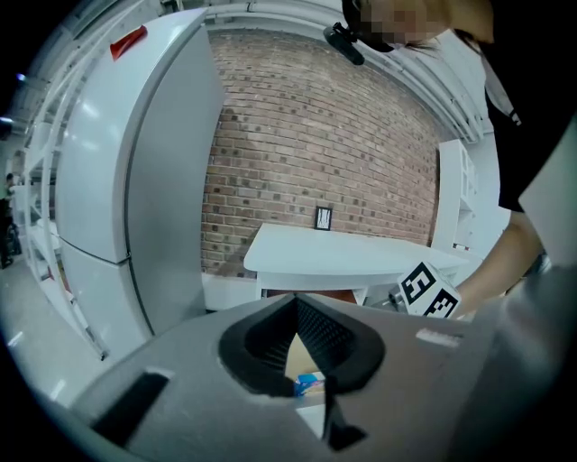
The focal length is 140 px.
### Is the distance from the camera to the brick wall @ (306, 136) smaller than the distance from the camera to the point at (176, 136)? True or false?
false

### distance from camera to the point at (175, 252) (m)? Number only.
0.458

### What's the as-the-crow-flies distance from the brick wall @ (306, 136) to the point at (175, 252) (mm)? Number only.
950

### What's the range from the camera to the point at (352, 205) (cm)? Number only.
90.4

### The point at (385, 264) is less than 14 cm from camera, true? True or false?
false

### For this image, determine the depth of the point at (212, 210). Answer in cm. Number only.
75.6

